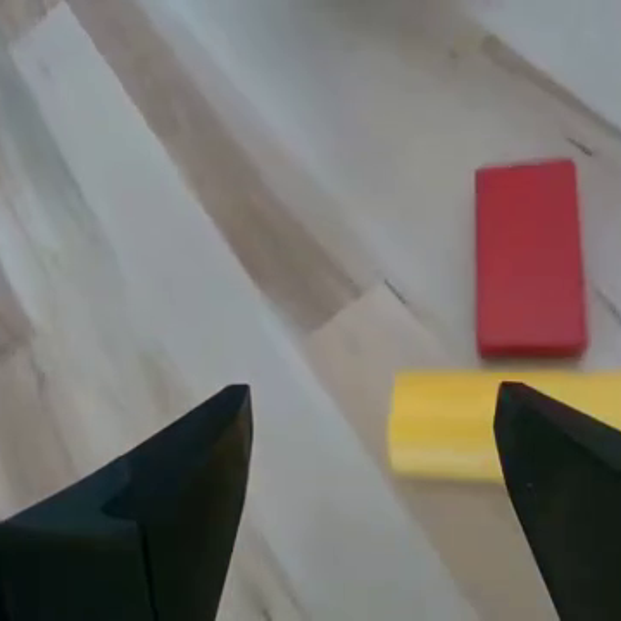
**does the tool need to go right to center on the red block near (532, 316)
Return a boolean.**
true

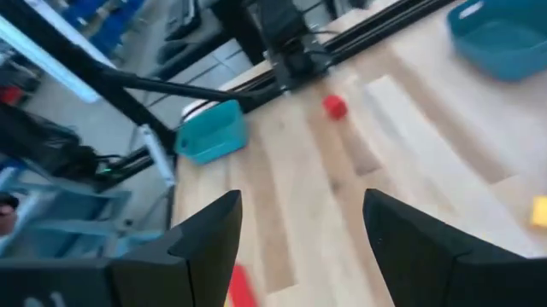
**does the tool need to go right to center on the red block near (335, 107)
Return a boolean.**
true

